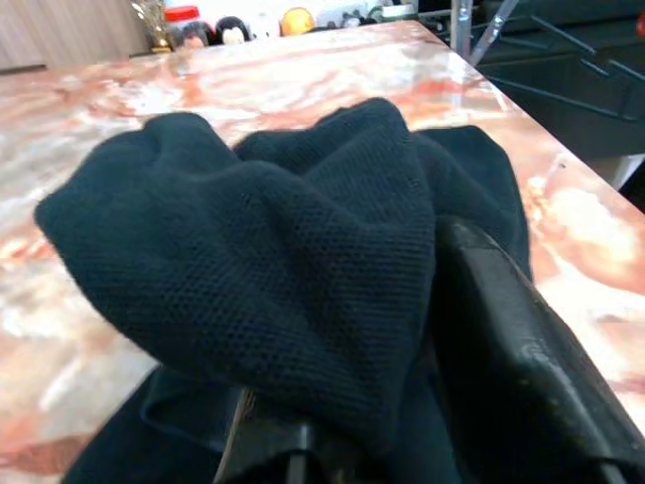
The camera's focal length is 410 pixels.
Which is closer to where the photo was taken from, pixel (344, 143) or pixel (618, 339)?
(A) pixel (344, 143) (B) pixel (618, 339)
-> A
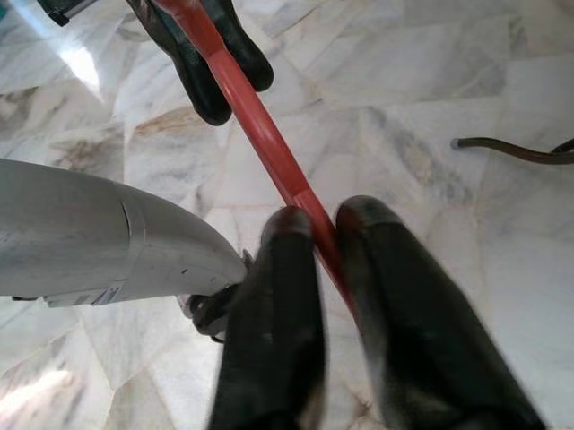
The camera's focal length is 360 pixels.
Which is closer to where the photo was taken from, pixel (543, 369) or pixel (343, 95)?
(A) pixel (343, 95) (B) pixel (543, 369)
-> B
